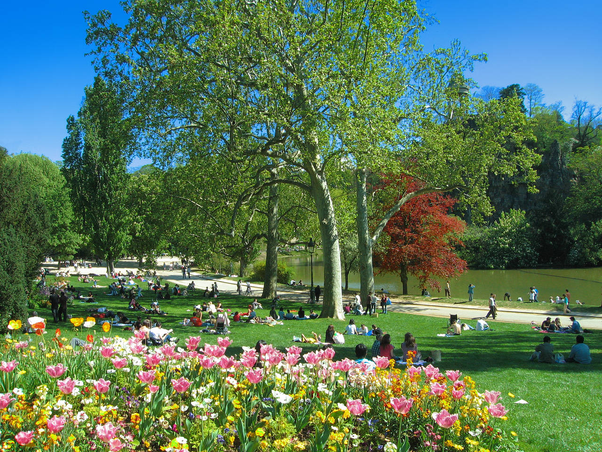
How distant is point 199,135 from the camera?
52.2ft

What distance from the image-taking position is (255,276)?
44.6m

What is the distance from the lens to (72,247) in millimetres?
44781

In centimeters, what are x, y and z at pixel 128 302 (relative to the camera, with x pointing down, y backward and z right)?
(429, -2306, -973)

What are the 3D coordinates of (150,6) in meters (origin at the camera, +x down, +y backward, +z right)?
(-8.11, -15.11, -5.58)

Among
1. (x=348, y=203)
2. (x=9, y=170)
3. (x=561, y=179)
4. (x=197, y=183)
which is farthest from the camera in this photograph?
(x=561, y=179)

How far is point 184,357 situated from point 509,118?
2095cm

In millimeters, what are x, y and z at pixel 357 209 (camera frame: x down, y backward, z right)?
(-912, -22953, 3184)

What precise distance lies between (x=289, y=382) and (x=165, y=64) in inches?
549

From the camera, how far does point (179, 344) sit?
456 inches

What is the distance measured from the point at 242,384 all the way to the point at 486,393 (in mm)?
2905

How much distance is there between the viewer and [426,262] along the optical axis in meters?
29.0

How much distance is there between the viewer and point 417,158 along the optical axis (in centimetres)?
2191

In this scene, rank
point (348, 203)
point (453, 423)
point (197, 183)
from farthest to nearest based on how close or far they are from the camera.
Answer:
1. point (348, 203)
2. point (197, 183)
3. point (453, 423)

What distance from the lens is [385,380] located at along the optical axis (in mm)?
5258

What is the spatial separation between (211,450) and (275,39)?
13155 mm

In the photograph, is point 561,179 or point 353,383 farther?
point 561,179

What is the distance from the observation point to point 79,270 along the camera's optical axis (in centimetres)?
4544

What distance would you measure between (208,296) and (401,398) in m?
23.6

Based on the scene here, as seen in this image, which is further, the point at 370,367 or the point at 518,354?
the point at 518,354

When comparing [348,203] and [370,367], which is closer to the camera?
[370,367]

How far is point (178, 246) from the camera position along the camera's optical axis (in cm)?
2667

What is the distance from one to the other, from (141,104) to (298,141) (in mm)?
5977
